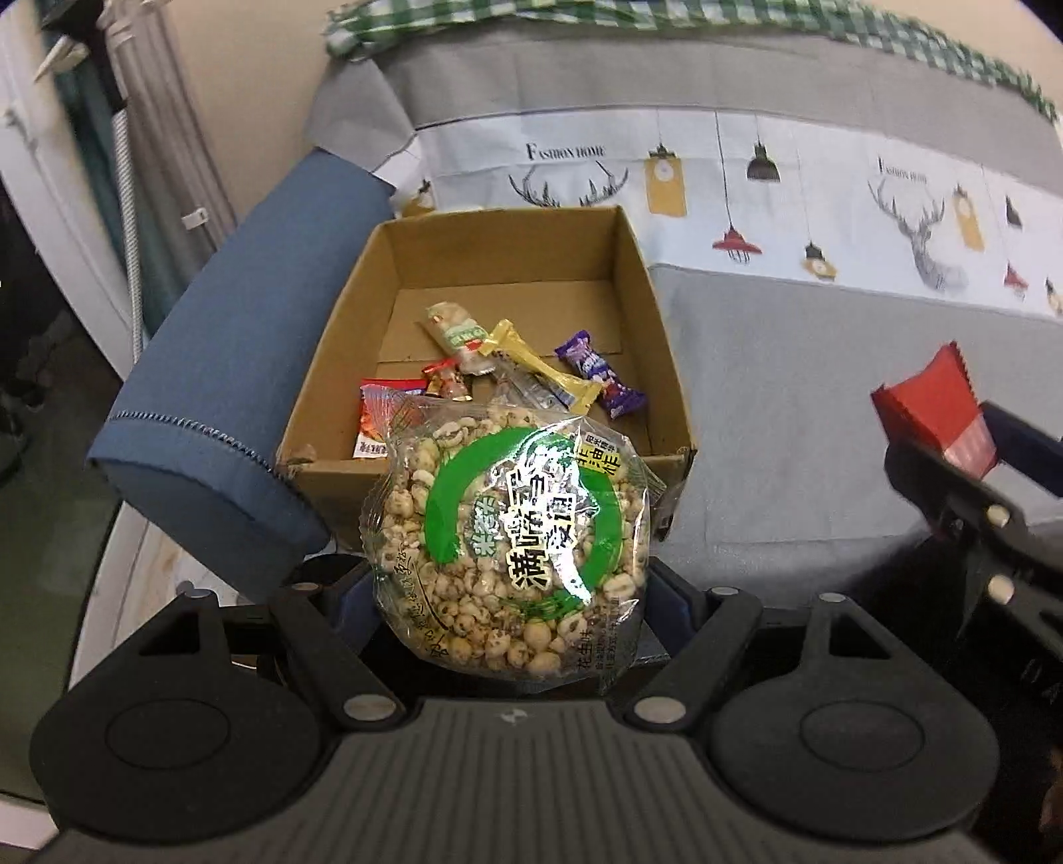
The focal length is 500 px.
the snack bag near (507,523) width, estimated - 8 cm.
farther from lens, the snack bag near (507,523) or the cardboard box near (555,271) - The cardboard box.
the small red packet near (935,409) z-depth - 12 cm.
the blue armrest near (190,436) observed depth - 31 cm.
